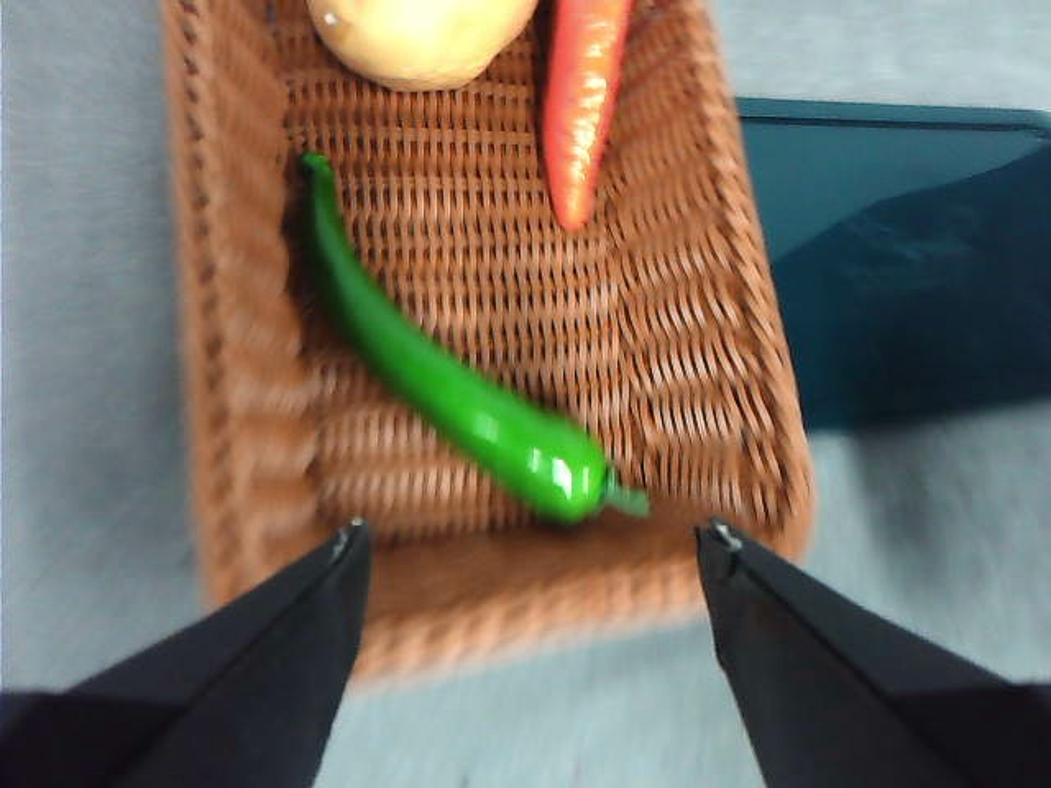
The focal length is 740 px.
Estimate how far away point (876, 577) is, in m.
0.337
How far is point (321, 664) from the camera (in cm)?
10.7
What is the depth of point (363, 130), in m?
0.297
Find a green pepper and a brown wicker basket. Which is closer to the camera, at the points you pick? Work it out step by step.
Green pepper: pixel (546, 460), depth ≈ 25.3 cm
Brown wicker basket: pixel (636, 324), depth ≈ 30.9 cm
Depths: 25.3 < 30.9
Answer: green pepper
